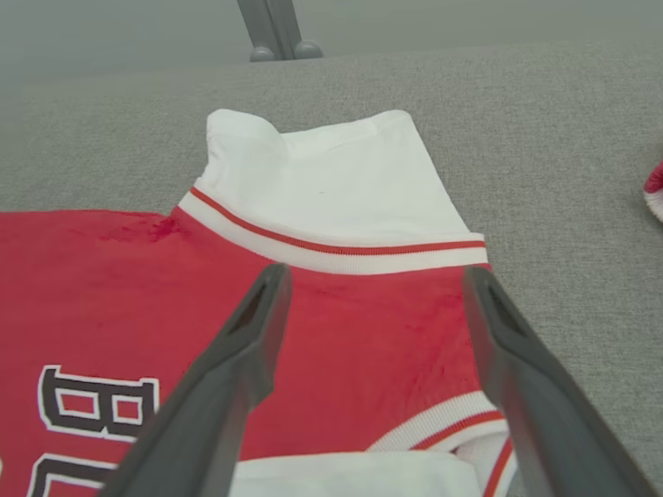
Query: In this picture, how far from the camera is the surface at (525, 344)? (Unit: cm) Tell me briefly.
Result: Around 7.9 cm.
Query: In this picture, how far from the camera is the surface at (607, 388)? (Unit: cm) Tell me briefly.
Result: Around 16.1 cm.
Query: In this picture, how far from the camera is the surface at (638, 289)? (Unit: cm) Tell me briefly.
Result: Around 18.1 cm.
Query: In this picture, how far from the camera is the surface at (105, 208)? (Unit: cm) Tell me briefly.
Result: Around 26.9 cm.
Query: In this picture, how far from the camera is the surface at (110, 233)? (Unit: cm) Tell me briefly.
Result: Around 24.9 cm.
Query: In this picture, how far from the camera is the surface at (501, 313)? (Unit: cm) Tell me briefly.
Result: Around 8.9 cm.
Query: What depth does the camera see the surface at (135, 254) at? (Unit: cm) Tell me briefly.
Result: Roughly 23.3 cm.
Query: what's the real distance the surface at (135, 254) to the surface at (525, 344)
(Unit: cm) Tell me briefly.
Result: About 20.8 cm, straight-line.
